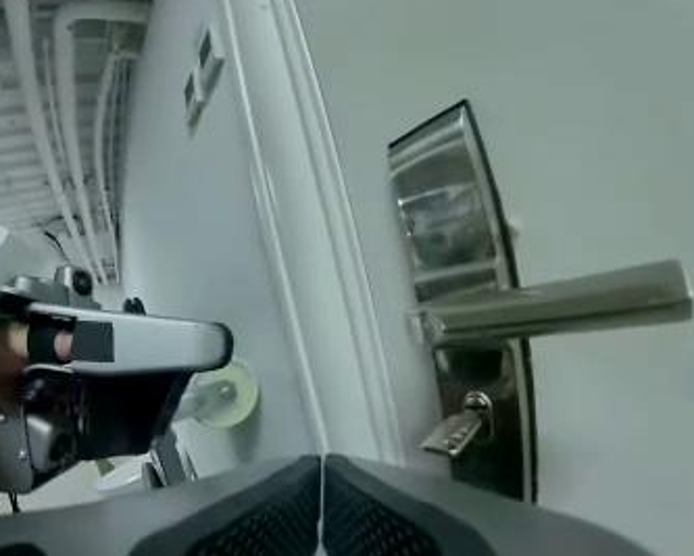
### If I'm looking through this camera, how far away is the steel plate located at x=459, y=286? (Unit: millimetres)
~199 millimetres

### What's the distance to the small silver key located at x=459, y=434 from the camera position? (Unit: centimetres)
~17.5 centimetres

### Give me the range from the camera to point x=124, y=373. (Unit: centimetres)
~12.1 centimetres

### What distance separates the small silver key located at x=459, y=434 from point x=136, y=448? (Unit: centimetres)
~20.2 centimetres

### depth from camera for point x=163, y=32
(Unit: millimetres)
~706 millimetres

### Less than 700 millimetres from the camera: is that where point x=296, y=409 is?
Yep

